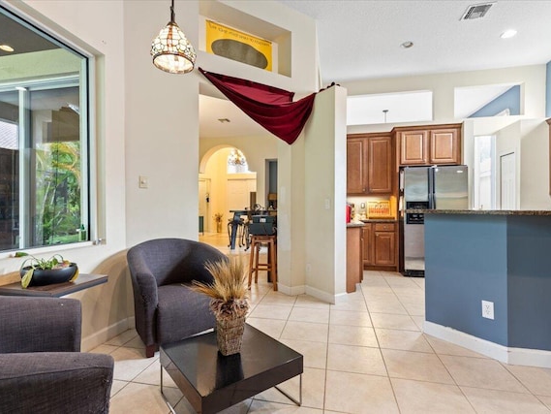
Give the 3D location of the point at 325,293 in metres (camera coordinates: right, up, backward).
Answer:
(0.61, -1.05, -3.42)

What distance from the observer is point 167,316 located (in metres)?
2.08

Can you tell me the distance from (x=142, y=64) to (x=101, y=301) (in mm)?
2240

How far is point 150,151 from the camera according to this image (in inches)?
110

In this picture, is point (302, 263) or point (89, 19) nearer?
point (89, 19)

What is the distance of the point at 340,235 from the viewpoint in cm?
338

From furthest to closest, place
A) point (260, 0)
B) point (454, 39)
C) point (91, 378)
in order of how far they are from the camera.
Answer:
point (454, 39) > point (260, 0) > point (91, 378)

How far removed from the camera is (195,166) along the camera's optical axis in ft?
10.1

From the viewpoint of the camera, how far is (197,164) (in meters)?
3.09

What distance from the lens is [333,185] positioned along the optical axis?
333 centimetres

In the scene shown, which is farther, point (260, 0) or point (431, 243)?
point (260, 0)

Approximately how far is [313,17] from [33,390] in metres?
4.46

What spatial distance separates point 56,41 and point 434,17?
429 cm

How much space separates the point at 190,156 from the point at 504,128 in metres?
5.12

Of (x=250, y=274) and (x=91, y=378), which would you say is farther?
(x=250, y=274)

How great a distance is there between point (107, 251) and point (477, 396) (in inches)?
115

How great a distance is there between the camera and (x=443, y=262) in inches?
97.8

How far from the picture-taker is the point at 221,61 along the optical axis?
3263mm

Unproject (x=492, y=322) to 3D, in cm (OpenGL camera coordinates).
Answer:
(167, -88, -216)

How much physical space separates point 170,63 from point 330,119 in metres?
1.93

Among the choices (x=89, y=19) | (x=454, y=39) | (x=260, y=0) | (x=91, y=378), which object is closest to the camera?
(x=91, y=378)

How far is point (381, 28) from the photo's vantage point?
3.95m

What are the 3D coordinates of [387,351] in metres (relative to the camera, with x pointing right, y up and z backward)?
(0.90, -1.16, -2.26)
